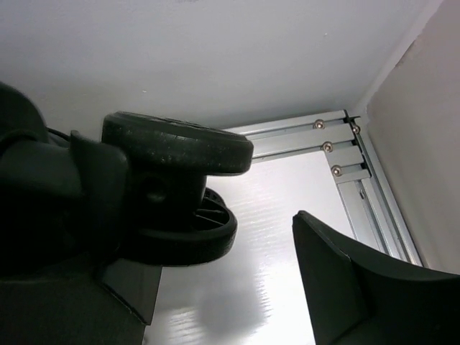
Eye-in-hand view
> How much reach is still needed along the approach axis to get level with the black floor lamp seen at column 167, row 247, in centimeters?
I can't tell, because I don't see any black floor lamp.
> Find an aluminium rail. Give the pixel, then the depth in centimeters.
column 338, row 150, 33.0 centimeters
